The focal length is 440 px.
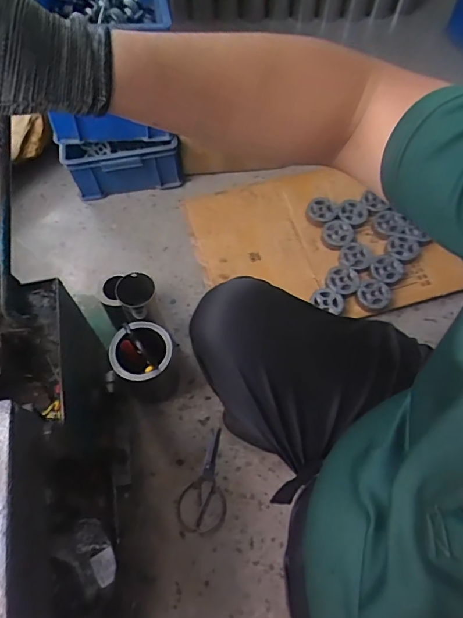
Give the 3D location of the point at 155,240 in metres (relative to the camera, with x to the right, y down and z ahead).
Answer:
(-0.207, -0.187, 1.198)

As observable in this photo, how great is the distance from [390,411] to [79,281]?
2.938ft

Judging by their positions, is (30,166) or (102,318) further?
(30,166)

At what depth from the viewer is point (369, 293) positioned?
1.07 meters

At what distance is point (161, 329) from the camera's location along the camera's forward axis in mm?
869

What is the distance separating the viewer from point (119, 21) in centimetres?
96.7

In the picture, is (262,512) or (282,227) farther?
(282,227)

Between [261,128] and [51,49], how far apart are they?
167mm

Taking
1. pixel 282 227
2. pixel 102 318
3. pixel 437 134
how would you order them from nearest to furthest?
pixel 437 134, pixel 102 318, pixel 282 227

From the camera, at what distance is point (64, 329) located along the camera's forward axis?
2.975 ft

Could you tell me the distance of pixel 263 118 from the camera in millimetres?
363

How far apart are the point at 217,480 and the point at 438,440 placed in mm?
686

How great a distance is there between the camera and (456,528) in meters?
0.26

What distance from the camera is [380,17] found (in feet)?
5.69

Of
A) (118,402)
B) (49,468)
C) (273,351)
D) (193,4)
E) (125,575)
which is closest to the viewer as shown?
(273,351)

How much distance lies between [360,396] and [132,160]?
917mm

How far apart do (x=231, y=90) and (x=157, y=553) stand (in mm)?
820

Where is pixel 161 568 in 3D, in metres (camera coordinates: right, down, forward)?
(-0.132, 0.487, 0.832)

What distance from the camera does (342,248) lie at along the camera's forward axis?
114.0 cm

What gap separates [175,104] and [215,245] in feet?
2.78

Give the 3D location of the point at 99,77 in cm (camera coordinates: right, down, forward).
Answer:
(-9.0, -15.9, 30.3)

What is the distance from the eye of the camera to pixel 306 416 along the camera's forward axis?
51.1 centimetres

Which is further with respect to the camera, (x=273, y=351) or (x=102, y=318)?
(x=102, y=318)
